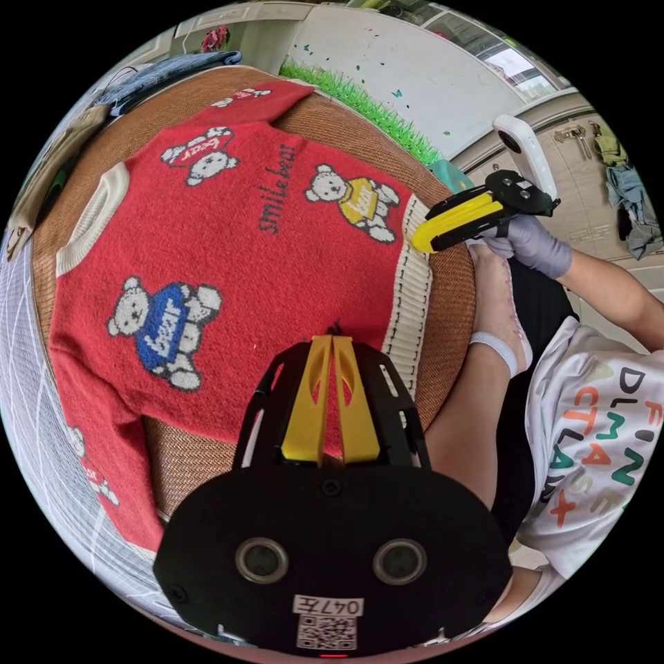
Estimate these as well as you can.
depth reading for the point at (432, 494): 4.3 cm
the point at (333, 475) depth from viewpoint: 5.0 cm
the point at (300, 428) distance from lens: 7.0 cm
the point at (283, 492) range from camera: 4.5 cm
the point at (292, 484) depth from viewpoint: 4.7 cm
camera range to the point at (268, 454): 6.0 cm
